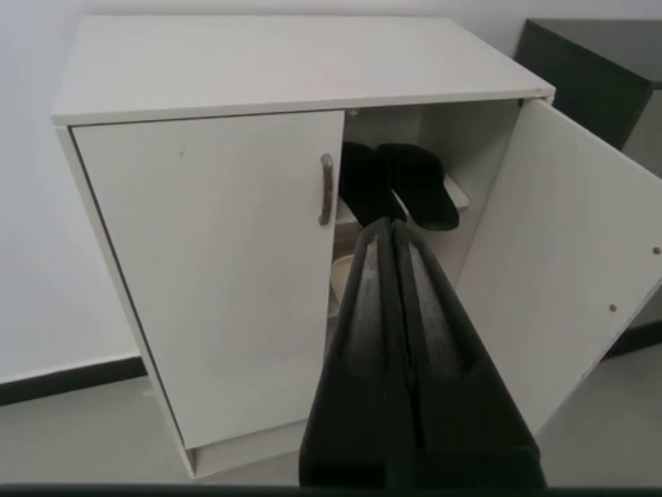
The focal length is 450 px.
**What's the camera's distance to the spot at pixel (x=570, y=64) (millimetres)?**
The spot at pixel (x=570, y=64) sits about 667 mm away.

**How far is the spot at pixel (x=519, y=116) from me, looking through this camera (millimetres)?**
Close to 556 mm.

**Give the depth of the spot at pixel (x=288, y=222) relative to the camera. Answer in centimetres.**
Approximately 51.3 cm.

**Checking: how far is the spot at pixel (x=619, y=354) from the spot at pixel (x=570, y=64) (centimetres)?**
Straight line: 91.1 cm.

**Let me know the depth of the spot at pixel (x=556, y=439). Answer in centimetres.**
I'd say 106.0 cm.

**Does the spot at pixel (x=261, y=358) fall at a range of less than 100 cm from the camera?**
Yes.

